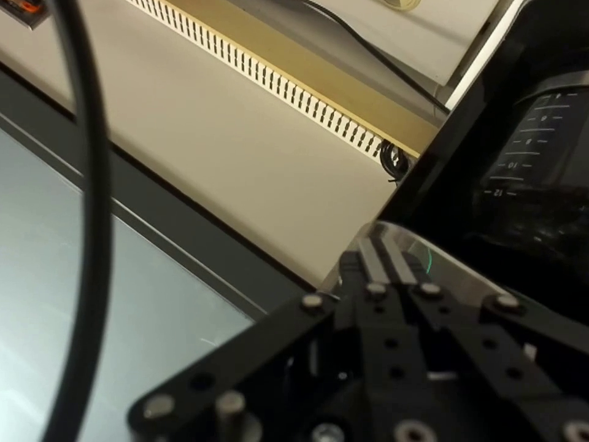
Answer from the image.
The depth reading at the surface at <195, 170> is sixty-four centimetres.
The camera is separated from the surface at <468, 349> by ten centimetres.
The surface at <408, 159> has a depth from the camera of sixty-one centimetres.
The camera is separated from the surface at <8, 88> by sixty-eight centimetres.
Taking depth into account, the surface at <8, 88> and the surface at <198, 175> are thirty-three centimetres apart.
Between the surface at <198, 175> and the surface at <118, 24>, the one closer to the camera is the surface at <198, 175>.
